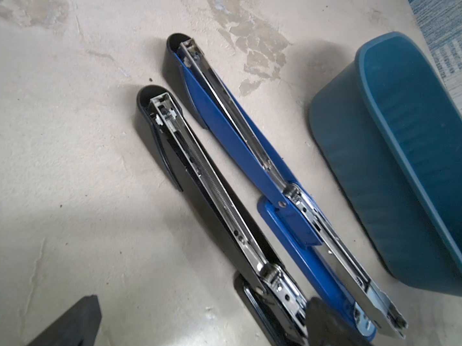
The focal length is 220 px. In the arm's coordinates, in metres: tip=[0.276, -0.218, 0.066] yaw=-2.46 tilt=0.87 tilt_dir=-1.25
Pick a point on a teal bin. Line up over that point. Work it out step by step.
Teal bin: pixel (452, 191)
Going straight down, the gripper lands at: (167, 297)
Gap right in the picture ≈ 0.347 m
Gap up in the picture ≈ 0.098 m
Picture right, in the arm's axes = (cos(yaw), sin(yaw)) = (cos(-2.46), sin(-2.46)) = (-0.777, -0.630)
Picture up, in the arm's axes = (-sin(yaw), cos(yaw)) = (0.630, -0.777)
Move = gap right × picture right + gap up × picture up = 0.347 × (-0.777, -0.630) + 0.098 × (0.630, -0.777) = (-0.208, -0.295) m
Target = tip + move = (0.276, -0.218) + (-0.208, -0.295) = (0.068, -0.513) m
Length of the move = √((-0.208)² + (-0.295)²) = 0.361 m
Already lined up (within 0.02 m)? 0.361 ≥ 0.02, so no
